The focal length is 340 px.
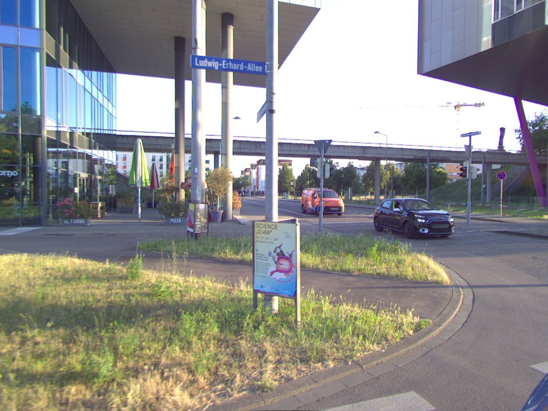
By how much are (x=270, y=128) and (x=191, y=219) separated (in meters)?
7.07

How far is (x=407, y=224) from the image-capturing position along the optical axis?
12.5 metres

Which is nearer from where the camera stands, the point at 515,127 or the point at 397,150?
the point at 397,150

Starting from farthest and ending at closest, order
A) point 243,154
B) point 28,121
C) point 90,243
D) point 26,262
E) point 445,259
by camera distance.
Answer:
point 243,154
point 28,121
point 90,243
point 445,259
point 26,262

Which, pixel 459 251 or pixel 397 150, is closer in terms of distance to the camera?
pixel 459 251

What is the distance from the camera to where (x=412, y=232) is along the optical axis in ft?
40.2

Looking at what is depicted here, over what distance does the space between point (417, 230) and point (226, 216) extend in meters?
9.86

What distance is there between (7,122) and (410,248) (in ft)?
52.6

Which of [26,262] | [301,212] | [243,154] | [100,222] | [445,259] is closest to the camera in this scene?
[26,262]

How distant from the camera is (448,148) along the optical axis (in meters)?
44.2

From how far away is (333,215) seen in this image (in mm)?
23800

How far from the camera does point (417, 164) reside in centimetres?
5850

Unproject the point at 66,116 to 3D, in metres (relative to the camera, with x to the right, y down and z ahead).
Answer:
(-10.18, -4.21, 17.12)

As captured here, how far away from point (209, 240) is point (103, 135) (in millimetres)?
31195

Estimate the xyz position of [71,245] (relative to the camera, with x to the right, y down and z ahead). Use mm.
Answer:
(-5710, 1077, 9854)

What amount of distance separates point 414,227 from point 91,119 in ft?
64.3

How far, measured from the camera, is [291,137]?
39.5m

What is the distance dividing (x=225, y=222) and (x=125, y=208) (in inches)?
471

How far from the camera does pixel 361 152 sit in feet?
136

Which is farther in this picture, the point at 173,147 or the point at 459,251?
the point at 173,147

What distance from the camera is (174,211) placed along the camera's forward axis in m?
15.8

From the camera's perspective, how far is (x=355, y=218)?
69.7 ft

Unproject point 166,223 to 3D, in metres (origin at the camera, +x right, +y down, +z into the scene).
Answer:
(-4.94, 0.78, 15.94)
